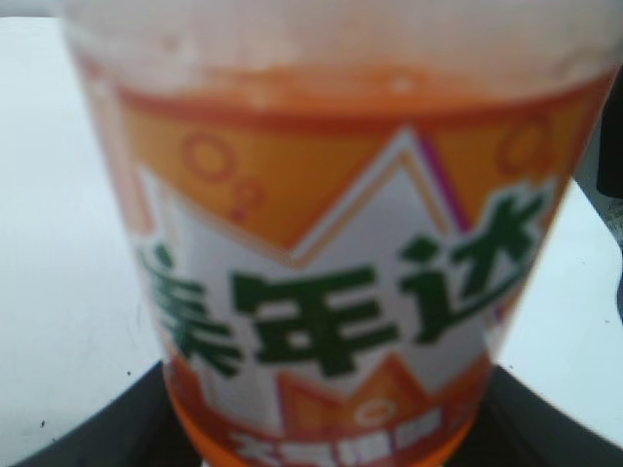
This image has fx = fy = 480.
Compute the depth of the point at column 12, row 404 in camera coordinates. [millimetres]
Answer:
Looks like 174 mm.
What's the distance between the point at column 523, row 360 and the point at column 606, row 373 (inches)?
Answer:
approx 1.2 in
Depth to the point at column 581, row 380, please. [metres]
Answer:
Maybe 0.186 m.
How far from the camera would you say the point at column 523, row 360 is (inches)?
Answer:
7.6 in.
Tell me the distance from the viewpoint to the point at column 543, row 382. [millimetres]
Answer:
186 mm or so.
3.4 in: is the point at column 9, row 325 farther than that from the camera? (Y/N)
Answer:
Y
